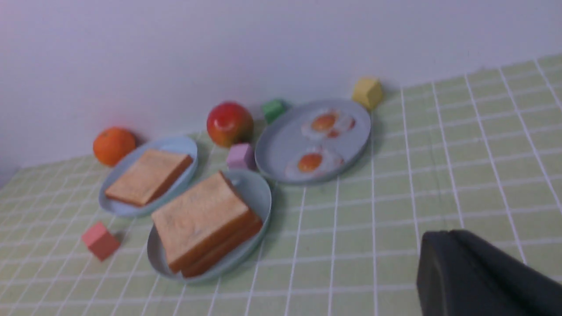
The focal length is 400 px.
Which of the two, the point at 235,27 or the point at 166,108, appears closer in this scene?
the point at 235,27

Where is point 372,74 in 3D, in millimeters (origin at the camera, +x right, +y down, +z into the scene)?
(135, -148, 649)

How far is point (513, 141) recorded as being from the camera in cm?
49.7

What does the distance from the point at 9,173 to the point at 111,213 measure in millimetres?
483

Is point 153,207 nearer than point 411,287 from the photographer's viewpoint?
No

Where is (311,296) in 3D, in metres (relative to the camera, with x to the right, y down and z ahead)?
(0.024, 0.144, 0.437)

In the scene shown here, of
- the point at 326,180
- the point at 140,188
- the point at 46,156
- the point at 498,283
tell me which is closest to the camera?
the point at 498,283

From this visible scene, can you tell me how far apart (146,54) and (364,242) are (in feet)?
1.599

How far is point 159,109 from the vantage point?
0.765 meters

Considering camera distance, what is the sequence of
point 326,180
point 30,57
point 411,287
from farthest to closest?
point 30,57
point 326,180
point 411,287

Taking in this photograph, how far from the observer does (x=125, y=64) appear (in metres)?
0.705

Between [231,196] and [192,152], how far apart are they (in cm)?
19.9

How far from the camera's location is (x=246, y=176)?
0.606 m

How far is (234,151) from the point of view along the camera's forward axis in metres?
0.629

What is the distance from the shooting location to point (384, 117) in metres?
0.618

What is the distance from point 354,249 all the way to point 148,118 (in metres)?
0.515

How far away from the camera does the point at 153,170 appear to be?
69.7 cm

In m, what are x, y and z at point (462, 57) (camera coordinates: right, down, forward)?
(0.264, -0.164, 0.610)

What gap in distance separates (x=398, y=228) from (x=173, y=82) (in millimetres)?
478

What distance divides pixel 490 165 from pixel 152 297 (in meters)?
0.453

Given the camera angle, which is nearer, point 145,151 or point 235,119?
point 235,119

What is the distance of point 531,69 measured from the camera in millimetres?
579

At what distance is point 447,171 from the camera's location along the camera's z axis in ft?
1.641
